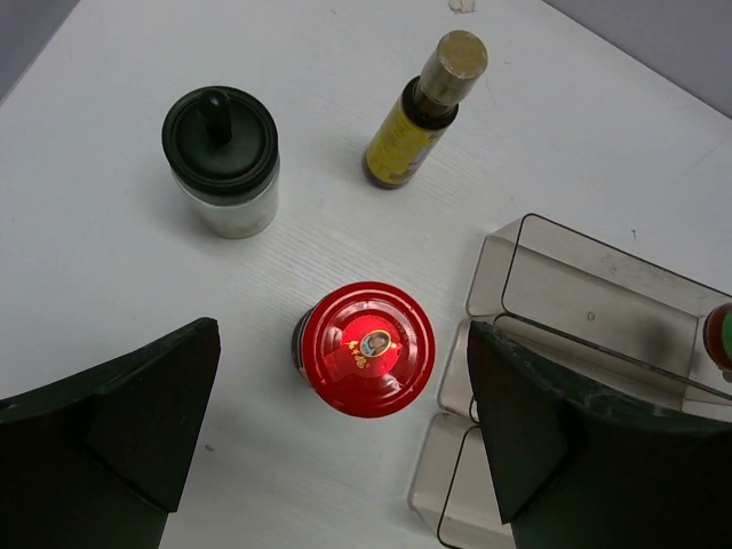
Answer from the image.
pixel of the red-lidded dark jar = x=366, y=349
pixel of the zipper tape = Not in this picture
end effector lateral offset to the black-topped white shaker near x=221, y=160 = 6.9 cm to the left
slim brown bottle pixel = x=421, y=120
